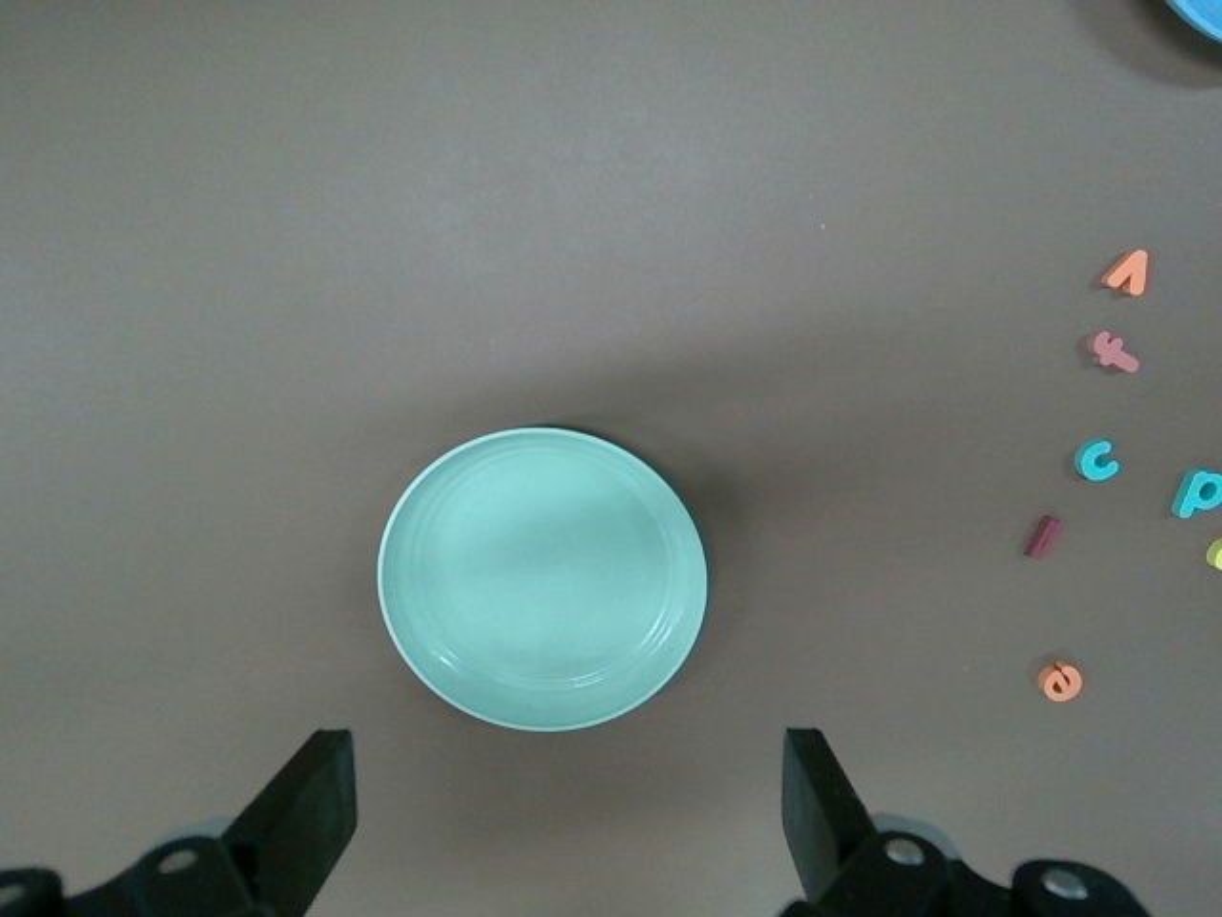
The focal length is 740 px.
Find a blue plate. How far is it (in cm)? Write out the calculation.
Position in the image: (545, 577)
Opposite edges: (379, 579), (705, 579)
Apparent size = 705 - 379 = 326 px
Real size ~ 19.6 cm
Depth = focal length * real size / apparent size = 740 * 19.6 / 326 = 44.5 cm
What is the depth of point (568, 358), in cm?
43.5
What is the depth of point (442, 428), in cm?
44.4
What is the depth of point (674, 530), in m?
0.445
